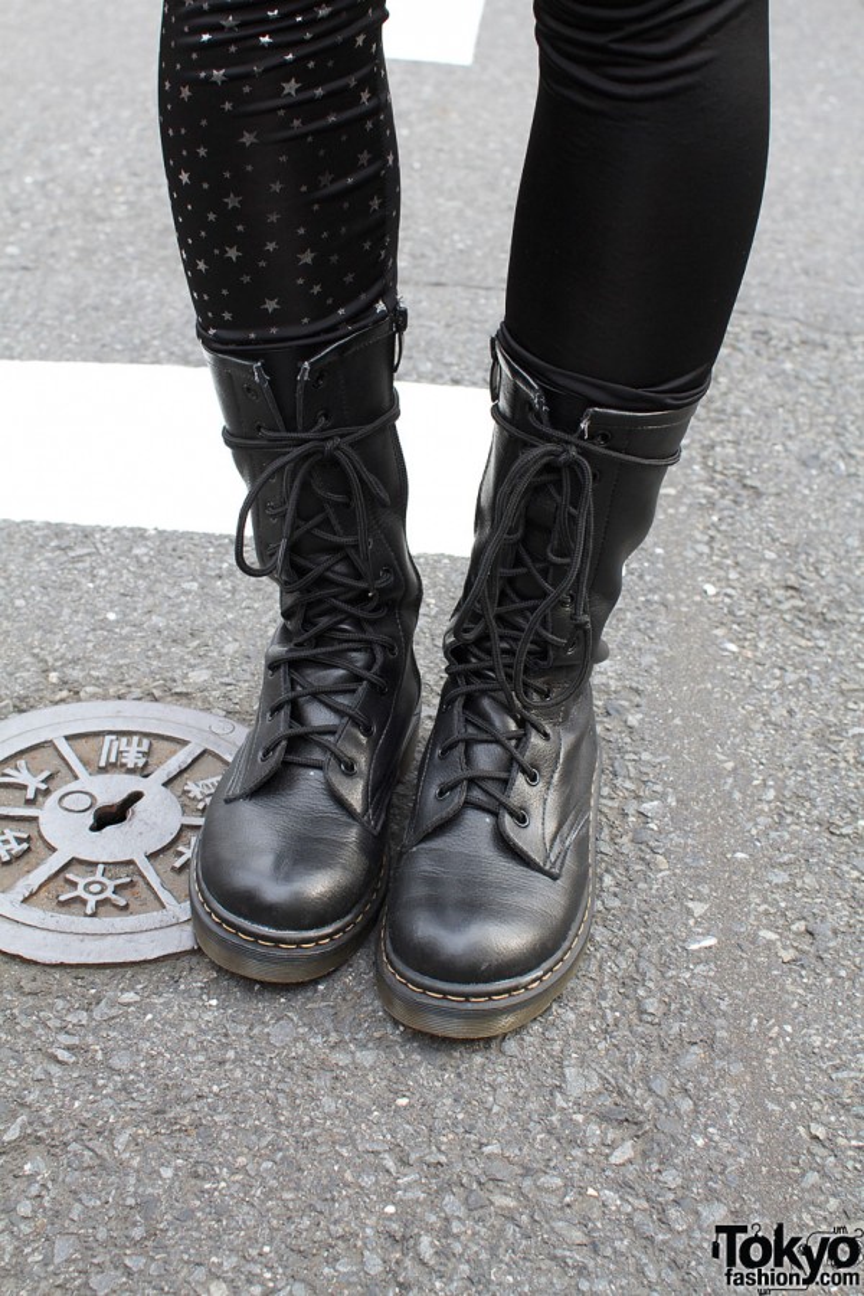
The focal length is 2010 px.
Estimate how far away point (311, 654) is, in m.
1.075
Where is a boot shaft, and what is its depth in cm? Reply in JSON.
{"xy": [594, 494], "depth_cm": 101.1}
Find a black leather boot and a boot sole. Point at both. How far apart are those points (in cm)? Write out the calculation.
Black leather boot: pixel (522, 716), depth ≈ 106.3 cm
Boot sole: pixel (488, 1005), depth ≈ 99.5 cm
Offset across the image ≈ 14.3 cm
Depth offset = 106.3 − 99.5 = 6.8 cm
Straight-line distance = √(offset across the image² + depth offset²) = √(14.3² + 6.8²) = 15.8 cm
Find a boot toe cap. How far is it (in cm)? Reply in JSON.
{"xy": [471, 915], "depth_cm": 100.3}
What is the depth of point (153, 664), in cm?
124.9
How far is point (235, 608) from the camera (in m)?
1.311
